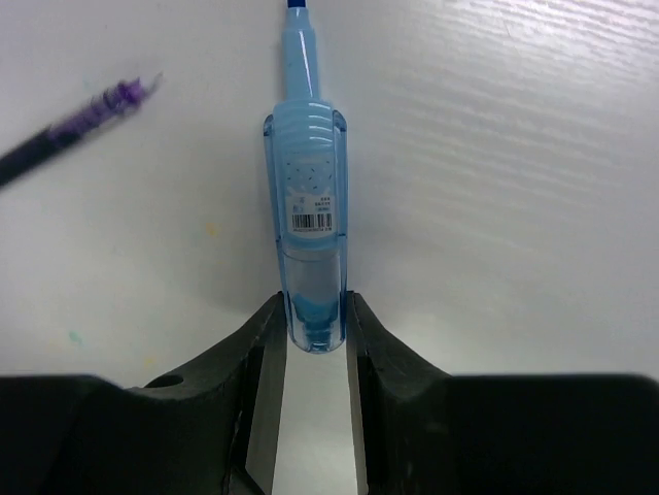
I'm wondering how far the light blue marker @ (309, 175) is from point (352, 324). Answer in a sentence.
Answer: The distance separating point (352, 324) and the light blue marker @ (309, 175) is roughly 4.8 cm.
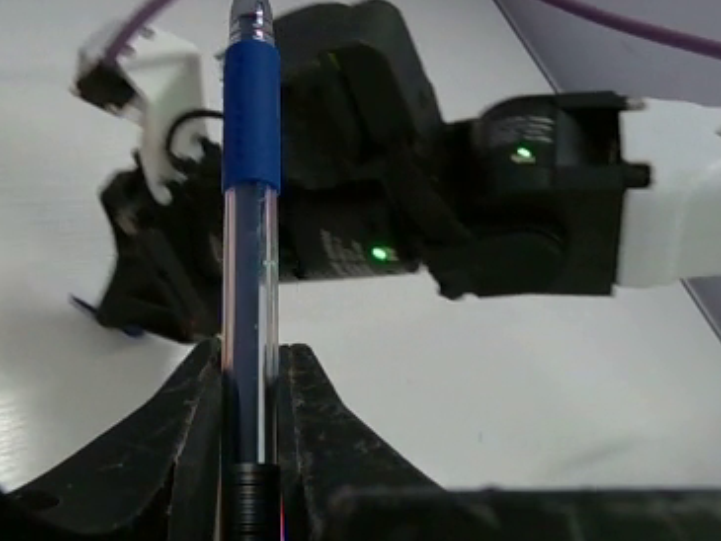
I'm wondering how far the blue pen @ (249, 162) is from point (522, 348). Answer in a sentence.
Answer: The distance separating point (522, 348) and the blue pen @ (249, 162) is roughly 52.8 cm.
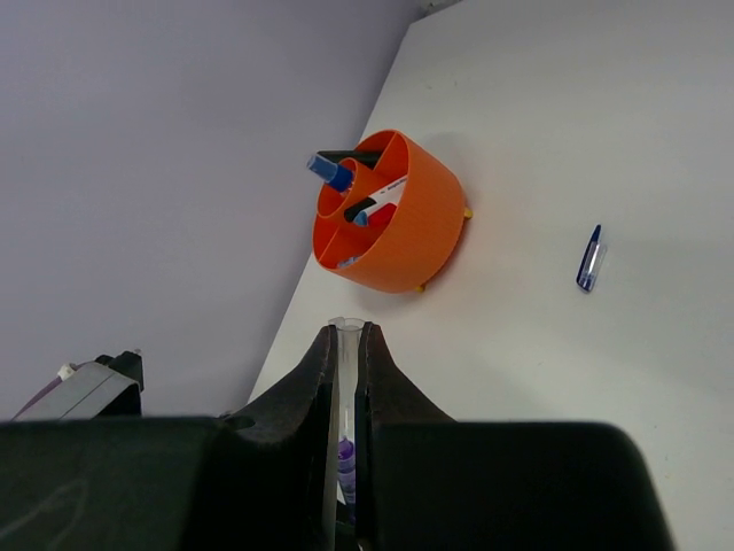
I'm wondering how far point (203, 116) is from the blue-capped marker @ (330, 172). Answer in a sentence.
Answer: The distance separating the blue-capped marker @ (330, 172) and point (203, 116) is roughly 30.2 cm.
